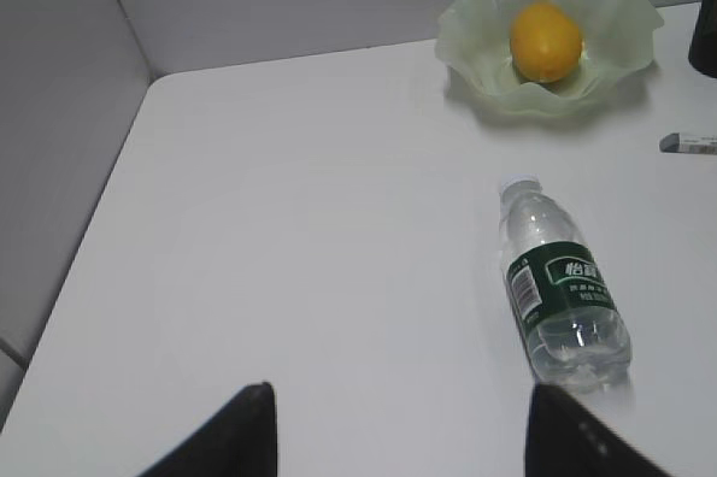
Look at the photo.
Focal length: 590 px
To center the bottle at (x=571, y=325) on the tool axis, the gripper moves 10.6 centimeters to the right and 8.3 centimeters down.
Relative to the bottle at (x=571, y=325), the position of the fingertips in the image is lower.
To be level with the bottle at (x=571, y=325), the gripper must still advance 21.8 centimeters.
